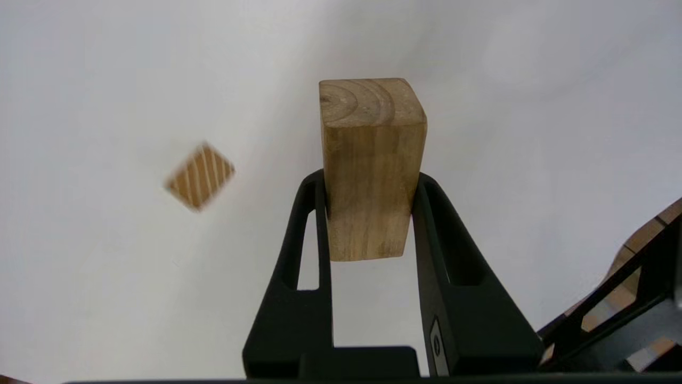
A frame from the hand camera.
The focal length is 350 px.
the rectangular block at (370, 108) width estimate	0.03m.
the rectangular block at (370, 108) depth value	0.10m.
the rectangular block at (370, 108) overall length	0.06m.
